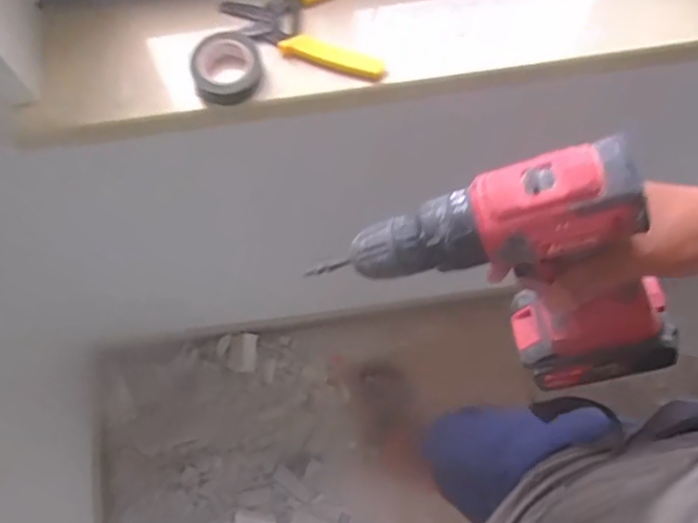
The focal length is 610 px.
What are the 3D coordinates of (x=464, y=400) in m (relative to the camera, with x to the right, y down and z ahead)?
(0.243, 0.292, 1.285)

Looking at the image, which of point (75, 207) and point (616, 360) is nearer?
point (616, 360)

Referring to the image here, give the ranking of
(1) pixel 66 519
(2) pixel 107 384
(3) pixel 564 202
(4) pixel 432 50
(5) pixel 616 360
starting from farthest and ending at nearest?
(2) pixel 107 384 > (1) pixel 66 519 > (4) pixel 432 50 > (5) pixel 616 360 > (3) pixel 564 202

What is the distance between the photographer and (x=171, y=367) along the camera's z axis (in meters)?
1.316

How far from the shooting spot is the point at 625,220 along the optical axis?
1.074 feet

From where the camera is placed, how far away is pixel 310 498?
4.124 ft

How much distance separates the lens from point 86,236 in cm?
126.0

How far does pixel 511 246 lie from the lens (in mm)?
346

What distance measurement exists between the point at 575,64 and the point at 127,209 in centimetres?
92.9

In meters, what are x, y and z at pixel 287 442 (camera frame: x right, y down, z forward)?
(-0.132, 0.389, 1.291)

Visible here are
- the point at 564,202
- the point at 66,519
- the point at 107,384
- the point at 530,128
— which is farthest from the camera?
the point at 107,384

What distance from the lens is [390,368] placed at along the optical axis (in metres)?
1.331

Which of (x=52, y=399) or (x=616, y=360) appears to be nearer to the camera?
(x=616, y=360)

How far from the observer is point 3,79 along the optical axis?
1.569ft

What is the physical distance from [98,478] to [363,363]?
601 millimetres

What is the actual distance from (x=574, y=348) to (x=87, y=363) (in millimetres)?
1111

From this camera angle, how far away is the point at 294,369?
1338 millimetres

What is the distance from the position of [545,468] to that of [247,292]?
0.893 meters

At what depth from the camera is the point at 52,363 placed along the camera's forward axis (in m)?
1.241

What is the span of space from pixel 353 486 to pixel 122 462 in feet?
1.598

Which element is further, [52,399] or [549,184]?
[52,399]

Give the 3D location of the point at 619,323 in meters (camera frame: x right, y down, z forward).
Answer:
(0.195, 0.045, 0.447)

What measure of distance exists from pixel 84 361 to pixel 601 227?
120.6cm
